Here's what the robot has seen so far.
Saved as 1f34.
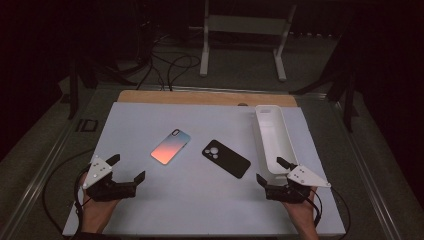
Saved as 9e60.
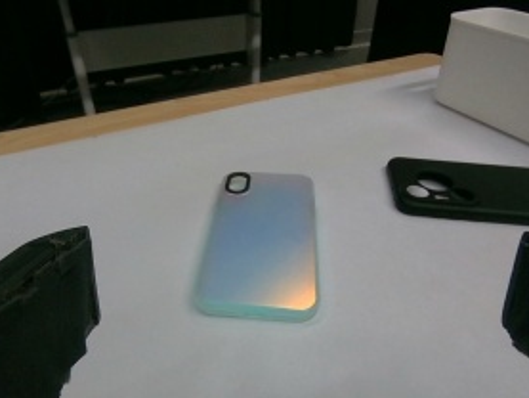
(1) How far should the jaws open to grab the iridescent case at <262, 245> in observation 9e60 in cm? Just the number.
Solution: 7.4
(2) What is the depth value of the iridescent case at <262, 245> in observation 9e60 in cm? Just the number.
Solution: 27.8
